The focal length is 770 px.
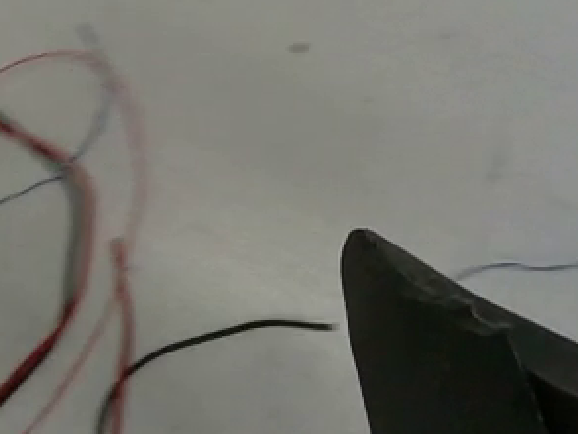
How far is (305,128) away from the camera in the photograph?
0.389 meters

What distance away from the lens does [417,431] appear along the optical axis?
0.368 ft

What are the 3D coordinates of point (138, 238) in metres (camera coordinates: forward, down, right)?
(0.379, 0.011, -0.075)

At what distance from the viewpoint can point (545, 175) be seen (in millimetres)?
388

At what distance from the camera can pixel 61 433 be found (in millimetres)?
365

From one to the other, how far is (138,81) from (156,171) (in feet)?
0.161

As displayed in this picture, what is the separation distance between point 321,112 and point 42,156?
5.68 inches

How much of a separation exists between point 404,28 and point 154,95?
0.430ft

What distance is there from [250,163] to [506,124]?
0.410 ft

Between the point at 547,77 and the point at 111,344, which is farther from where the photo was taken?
the point at 547,77

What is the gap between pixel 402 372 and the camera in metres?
0.118

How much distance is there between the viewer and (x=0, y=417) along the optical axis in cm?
36.5

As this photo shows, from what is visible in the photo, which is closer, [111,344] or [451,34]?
[111,344]

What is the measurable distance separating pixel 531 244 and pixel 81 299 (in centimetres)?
21.6

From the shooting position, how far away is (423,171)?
38.7cm

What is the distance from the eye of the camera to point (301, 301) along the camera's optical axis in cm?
37.7

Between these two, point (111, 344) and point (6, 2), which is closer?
point (111, 344)

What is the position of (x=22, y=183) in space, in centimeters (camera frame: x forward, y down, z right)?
(38.2, -1.7, -13.7)

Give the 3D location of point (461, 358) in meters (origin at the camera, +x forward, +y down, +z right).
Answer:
(0.096, 0.016, 0.020)

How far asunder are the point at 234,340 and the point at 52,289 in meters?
0.094

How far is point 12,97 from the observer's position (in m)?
0.388
